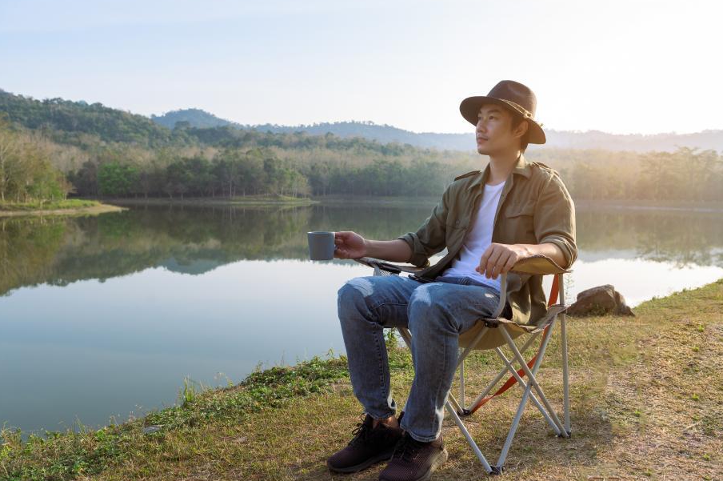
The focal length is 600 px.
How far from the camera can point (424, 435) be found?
71.1 inches

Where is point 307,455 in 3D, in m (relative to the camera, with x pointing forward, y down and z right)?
(2.14, 0.77, -0.19)

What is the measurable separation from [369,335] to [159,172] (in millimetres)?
56092

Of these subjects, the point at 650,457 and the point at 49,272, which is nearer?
the point at 650,457

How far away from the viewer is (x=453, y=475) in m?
1.90

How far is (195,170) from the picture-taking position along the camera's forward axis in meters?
54.4

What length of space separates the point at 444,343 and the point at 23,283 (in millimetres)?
13232

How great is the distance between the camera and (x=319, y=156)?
71.8 metres

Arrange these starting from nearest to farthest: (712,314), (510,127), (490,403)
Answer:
(510,127) < (490,403) < (712,314)

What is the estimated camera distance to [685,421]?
7.49 feet

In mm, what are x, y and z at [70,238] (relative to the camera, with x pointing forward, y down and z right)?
(22005, -91, -10654)

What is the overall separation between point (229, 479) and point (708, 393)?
6.71 ft

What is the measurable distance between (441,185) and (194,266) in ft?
148

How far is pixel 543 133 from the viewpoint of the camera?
7.15ft

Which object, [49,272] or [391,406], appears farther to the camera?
[49,272]

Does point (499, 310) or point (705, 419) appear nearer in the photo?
point (499, 310)

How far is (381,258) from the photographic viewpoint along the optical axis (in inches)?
89.2

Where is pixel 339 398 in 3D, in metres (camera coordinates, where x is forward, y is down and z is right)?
(2.88, 0.76, -0.11)

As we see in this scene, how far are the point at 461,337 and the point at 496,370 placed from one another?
1553 mm

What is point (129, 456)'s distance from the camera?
2.31 m

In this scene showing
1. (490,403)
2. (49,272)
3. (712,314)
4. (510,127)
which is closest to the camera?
(510,127)

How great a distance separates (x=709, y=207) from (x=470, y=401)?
50.3 metres

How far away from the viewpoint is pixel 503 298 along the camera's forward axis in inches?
69.3
